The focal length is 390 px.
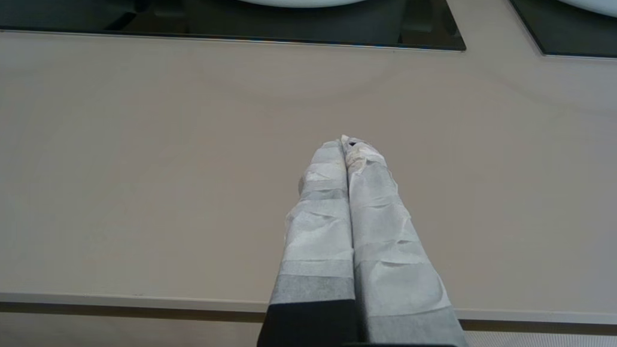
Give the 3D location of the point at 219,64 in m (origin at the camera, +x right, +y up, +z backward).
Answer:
(-0.074, 0.091, -0.320)

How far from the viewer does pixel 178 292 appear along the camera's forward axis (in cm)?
20.1

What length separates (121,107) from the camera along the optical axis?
28.6 centimetres

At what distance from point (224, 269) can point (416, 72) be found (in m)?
0.225

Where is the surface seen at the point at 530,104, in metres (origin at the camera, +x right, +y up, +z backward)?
(0.178, 0.055, -0.301)

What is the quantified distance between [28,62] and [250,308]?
288 mm

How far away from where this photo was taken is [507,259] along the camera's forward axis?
0.712ft

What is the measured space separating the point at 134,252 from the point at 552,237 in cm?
24.4

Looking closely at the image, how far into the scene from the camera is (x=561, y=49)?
0.348m

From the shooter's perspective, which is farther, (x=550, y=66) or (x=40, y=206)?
(x=550, y=66)

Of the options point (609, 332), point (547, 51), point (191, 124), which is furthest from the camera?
point (547, 51)

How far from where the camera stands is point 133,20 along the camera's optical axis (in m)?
0.371

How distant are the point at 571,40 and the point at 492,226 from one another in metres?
0.247

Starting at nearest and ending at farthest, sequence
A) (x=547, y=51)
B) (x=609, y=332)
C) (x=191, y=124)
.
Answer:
(x=609, y=332), (x=191, y=124), (x=547, y=51)

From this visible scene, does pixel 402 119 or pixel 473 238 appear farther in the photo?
pixel 402 119

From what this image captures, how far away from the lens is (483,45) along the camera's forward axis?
35.1cm

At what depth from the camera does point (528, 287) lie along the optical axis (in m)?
0.207

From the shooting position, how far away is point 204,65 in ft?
1.046

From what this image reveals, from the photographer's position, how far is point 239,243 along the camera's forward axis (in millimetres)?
219

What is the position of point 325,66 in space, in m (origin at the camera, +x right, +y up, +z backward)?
(0.015, 0.090, -0.323)

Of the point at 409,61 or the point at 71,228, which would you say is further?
the point at 409,61

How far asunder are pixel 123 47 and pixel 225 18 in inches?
3.85

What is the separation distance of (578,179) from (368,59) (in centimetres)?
18.5
